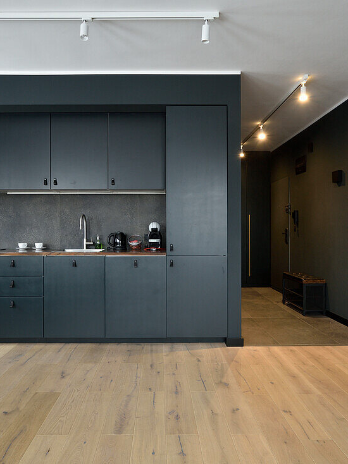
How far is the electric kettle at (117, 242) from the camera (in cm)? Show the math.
Endpoints: (118, 231), (118, 252)
True size ≈ 24.2 cm
Size in the image = 252 - 231 = 21 px
Focal length ≈ 380 px
Distance = focal length · true size / size in the image = 380 · 24.2 / 21 = 437.9 cm
